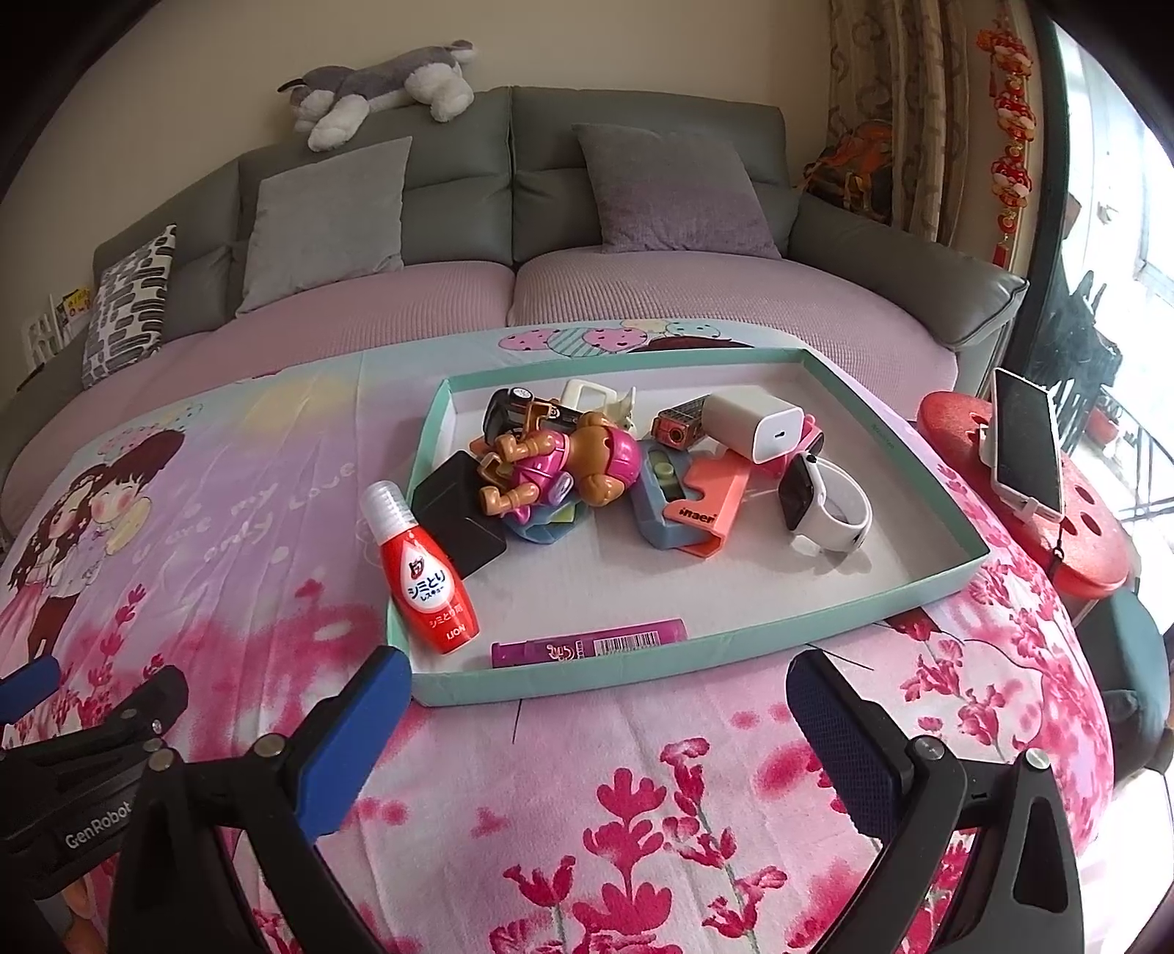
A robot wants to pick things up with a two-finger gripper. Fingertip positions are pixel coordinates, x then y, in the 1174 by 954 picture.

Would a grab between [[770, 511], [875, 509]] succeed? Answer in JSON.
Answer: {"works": true}

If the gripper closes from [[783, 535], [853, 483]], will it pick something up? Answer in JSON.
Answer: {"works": true}

